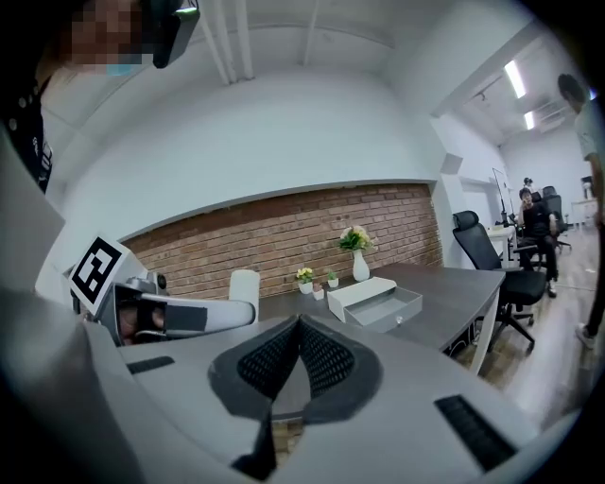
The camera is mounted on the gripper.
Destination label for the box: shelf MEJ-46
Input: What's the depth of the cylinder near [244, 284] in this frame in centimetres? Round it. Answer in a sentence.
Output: I'd say 15 cm.
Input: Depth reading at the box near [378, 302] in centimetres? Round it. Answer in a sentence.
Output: It's about 48 cm away.
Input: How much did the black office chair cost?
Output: I can't tell the chair's price from the photo.
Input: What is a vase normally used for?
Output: A vase is normally used to hold and display flowers.
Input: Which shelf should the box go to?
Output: The box should go to shelf MEJ-46.
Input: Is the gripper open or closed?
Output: Closed or nearly closed at the tips
